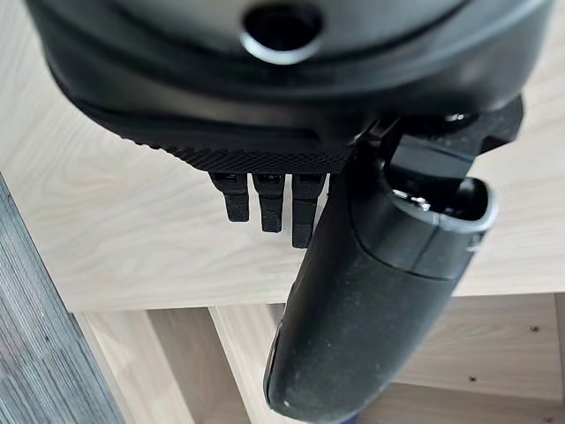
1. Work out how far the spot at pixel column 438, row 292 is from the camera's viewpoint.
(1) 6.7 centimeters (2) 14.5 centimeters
(1)
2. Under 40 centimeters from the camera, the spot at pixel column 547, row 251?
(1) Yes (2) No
(1)
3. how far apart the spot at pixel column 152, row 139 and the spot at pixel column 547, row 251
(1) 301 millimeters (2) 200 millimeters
(2)
